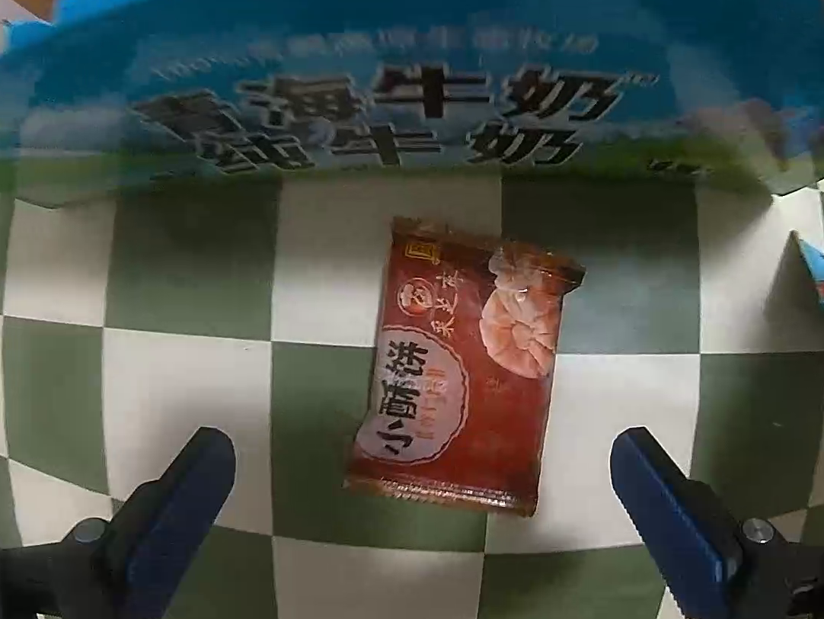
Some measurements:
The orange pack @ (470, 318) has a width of 62mm.
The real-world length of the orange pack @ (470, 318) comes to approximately 96mm.
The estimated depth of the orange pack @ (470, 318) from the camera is 158mm.
